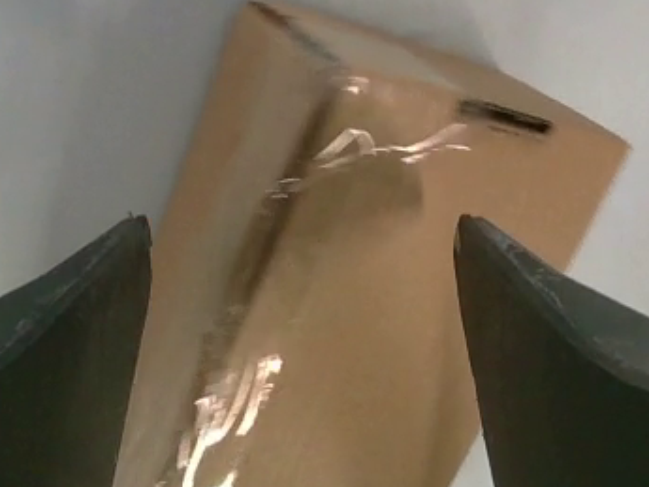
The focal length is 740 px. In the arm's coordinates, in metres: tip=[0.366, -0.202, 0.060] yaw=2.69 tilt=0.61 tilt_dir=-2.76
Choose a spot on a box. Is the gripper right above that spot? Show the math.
Box: at (341, 299)
Spot straight below the gripper: (298, 223)
Offset right in the image ~ 0.006 m
Offset up in the image ~ -0.018 m
Image right, in the arm's axes = (cos(yaw), sin(yaw)) = (cos(2.69), sin(2.69)) = (-0.900, 0.436)
Image up, in the arm's axes = (-sin(yaw), cos(yaw)) = (-0.436, -0.900)
Move = offset right * image right + offset up * image up = 0.006 * (-0.900, 0.436) + (-0.018) * (-0.436, -0.900) = (0.002, 0.019) m
New position = tip + move = (0.366, -0.202) + (0.002, 0.019) = (0.368, -0.183) m
Length of the move = sqrt(0.002**2 + 0.019**2) = 0.019 m
Lined up (within 0.02 m)? 0.019 < 0.02, so yes
